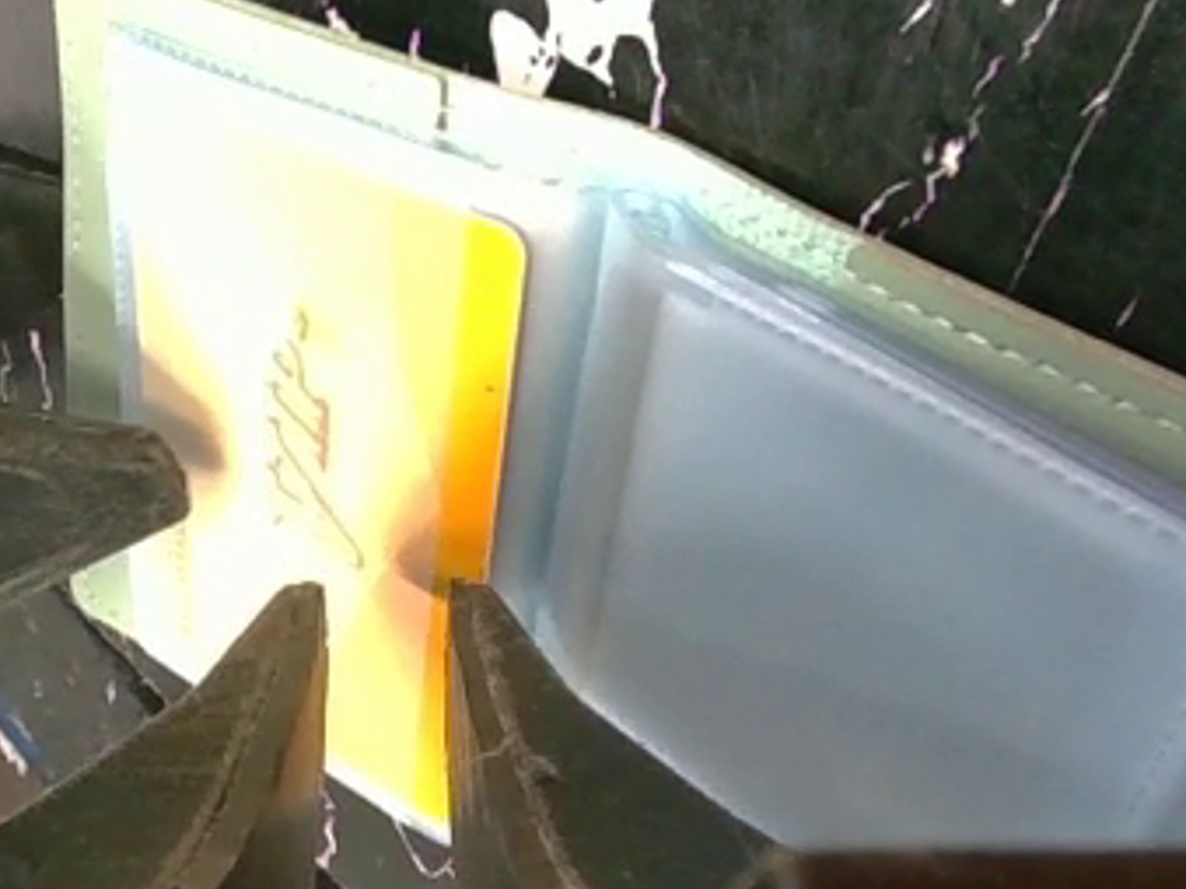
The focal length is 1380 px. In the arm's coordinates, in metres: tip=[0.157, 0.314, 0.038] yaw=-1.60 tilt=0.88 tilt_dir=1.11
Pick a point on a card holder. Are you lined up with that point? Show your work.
Card holder: at (879, 607)
Spot straight below the gripper: (435, 590)
Offset right in the picture ≈ 0.048 m
Offset up in the picture ≈ 0.022 m
Picture right, in the arm's axes = (cos(yaw), sin(yaw)) = (cos(-1.60), sin(-1.60)) = (-0.029, -1.000)
Picture up, in the arm's axes = (-sin(yaw), cos(yaw)) = (1.000, -0.029)
Move = offset right * picture right + offset up * picture up = 0.048 * (-0.029, -1.000) + 0.022 * (1.000, -0.029) = (0.021, -0.049) m
Target = tip + move = (0.157, 0.314) + (0.021, -0.049) = (0.178, 0.265) m
Distance to move = sqrt(0.021^2 + (-0.049)^2) = 0.053 m
Lined up (within 0.02 m)? 0.053 >= 0.02, so no
